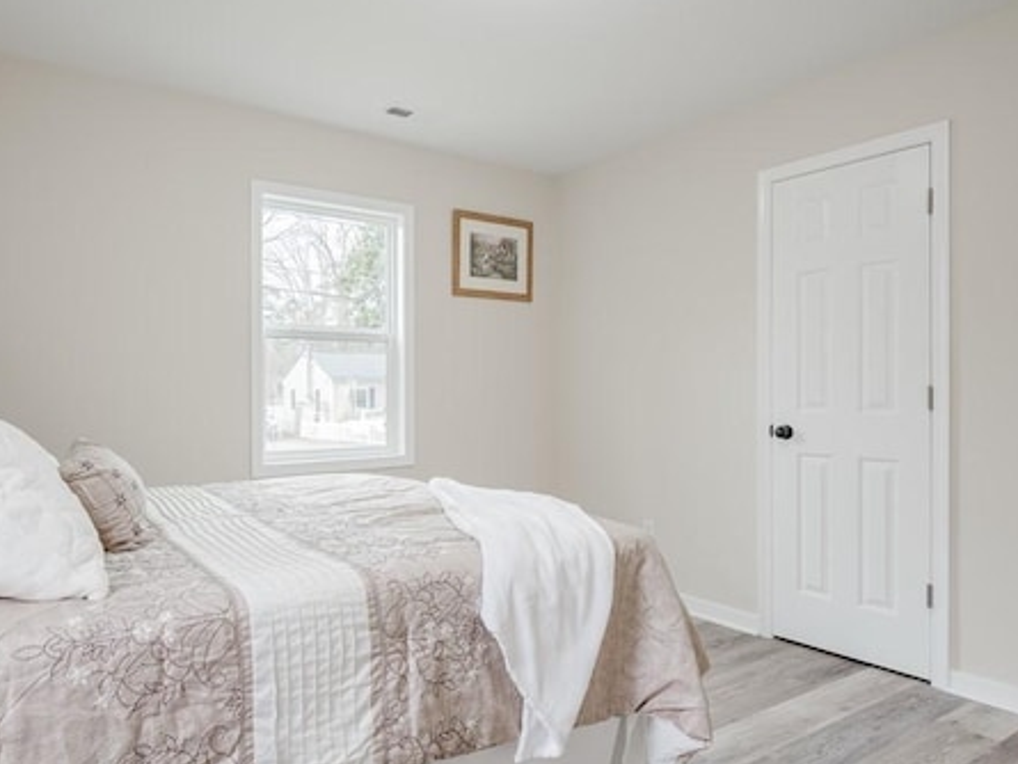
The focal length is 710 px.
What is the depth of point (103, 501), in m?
1.702
